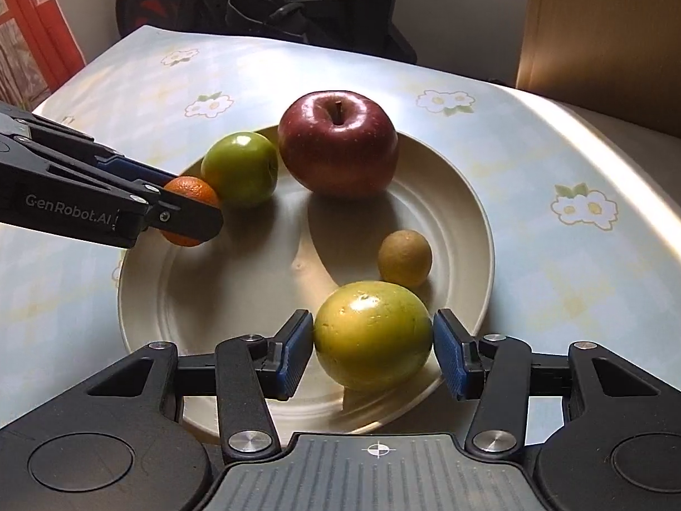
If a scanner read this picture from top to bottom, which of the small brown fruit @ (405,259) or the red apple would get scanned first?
The red apple
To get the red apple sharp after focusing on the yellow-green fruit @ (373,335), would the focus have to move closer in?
No
